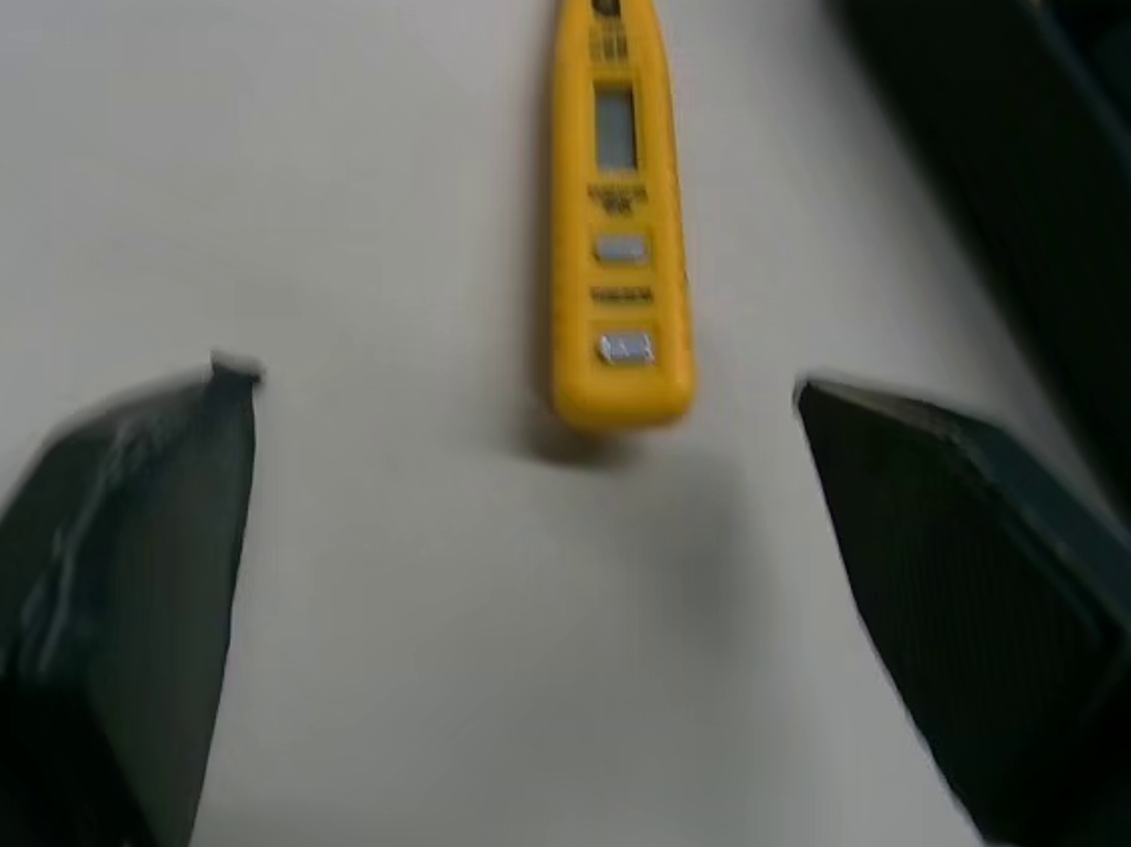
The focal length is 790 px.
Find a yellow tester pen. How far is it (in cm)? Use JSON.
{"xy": [621, 303], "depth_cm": 11.0}
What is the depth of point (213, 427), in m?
0.080
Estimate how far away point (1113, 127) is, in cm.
12.9
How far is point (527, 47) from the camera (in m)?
0.133
